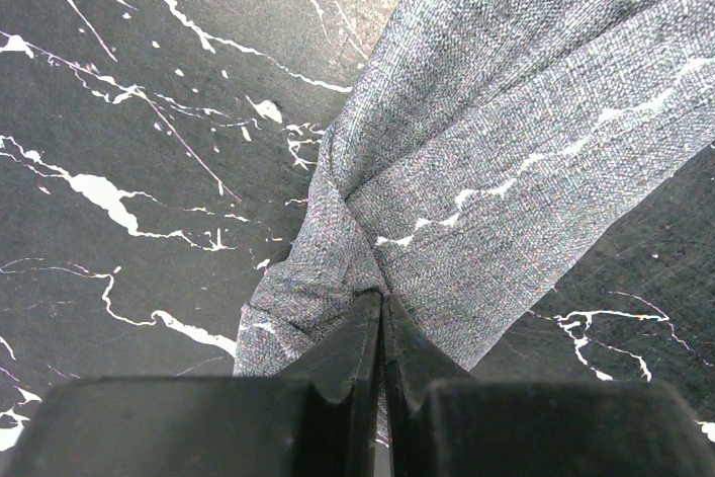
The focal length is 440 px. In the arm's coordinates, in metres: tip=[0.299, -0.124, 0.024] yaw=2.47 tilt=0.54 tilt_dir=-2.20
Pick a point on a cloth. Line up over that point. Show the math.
Cloth: pixel (533, 106)
Spot straight below the gripper: (382, 283)
Gap right in the picture ≈ 0.043 m
Gap up in the picture ≈ 0.063 m
Picture right, in the arm's axes = (cos(yaw), sin(yaw)) = (cos(2.47), sin(2.47)) = (-0.783, 0.622)
Picture up, in the arm's axes = (-sin(yaw), cos(yaw)) = (-0.622, -0.783)
Move = gap right · picture right + gap up · picture up = 0.043 · (-0.783, 0.622) + 0.063 · (-0.622, -0.783) = (-0.073, -0.023) m
New position = tip + move = (0.299, -0.124) + (-0.073, -0.023) = (0.226, -0.147) m
Length of the move = √((-0.073)² + (-0.023)²) = 0.077 m
Lined up to begin with (within 0.02 m)? 0.077 ≥ 0.02, so no
